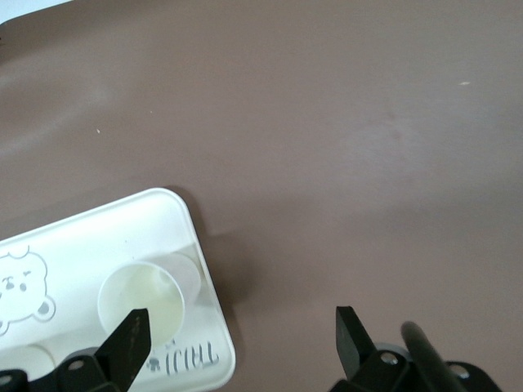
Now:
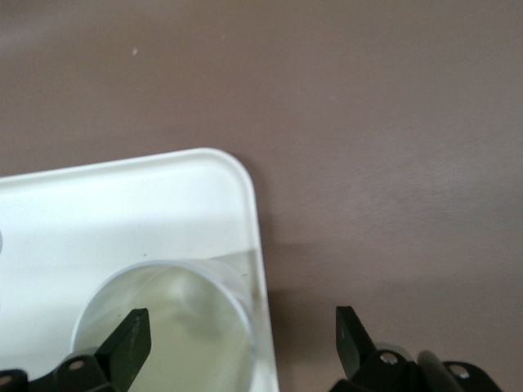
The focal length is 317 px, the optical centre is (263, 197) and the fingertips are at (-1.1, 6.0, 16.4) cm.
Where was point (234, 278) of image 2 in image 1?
[186, 262]
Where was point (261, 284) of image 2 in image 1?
[203, 263]
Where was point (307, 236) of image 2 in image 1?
[229, 227]
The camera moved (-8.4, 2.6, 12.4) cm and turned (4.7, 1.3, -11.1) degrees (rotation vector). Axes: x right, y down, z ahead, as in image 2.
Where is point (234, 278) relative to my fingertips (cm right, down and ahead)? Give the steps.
Same point in image 1: (186, 262)
Lens distortion: small
Without the rotation = (186, 262) rotated by (-4.7, -1.3, 11.1) degrees = (163, 273)
Shift in x = 163 − 234 = -71 px
Pixels from centre = 163 − 263 = -100 px
Depth = (focal length × move right − pixels from centre × move ahead) / shift = (317 × (-8.4) − (-100) × 12.4) / (-71) = (-2662.8 − (-1240)) / (-71) = -1422.8 / (-71) = 20.0 cm
Right of the camera = (x − centre x) × depth / focal length = (234 − 263) × 20.0 / 317 = -1.8 cm
Down from the camera = (y − centre y) × depth / focal length = (278 − 197) × 20.0 / 317 = 5.1 cm
Offset = (right, down, depth) − fingertips = (-1.8, 5.1, 20.0) − (-1.1, 6.0, 16.4) = (-0.7, -0.9, 3.6) cm
Would closing now pinch that exact spot? no
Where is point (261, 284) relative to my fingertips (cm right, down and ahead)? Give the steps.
Same point in image 1: (203, 263)
Lens distortion: small
Without the rotation = (203, 263) rotated by (-4.7, -1.3, 11.1) degrees = (180, 277)
Shift in x = 180 − 261 = -81 px
Pixels from centre = 180 − 263 = -83 px
Depth = (focal length × move right − pixels from centre × move ahead) / shift = (317 × (-8.4) − (-83) × 12.4) / (-81) = (-2662.8 − (-1029.2)) / (-81) = -1633.6 / (-81) = 20.2 cm
Right of the camera = (x − centre x) × depth / focal length = (261 − 263) × 20.2 / 317 = -0.1 cm
Down from the camera = (y − centre y) × depth / focal length = (284 − 197) × 20.2 / 317 = 5.5 cm
Offset = (right, down, depth) − fingertips = (-0.1, 5.5, 20.2) − (-1.1, 6.0, 16.4) = (1.0, -0.5, 3.8) cm
Would closing now pinch that exact spot? no
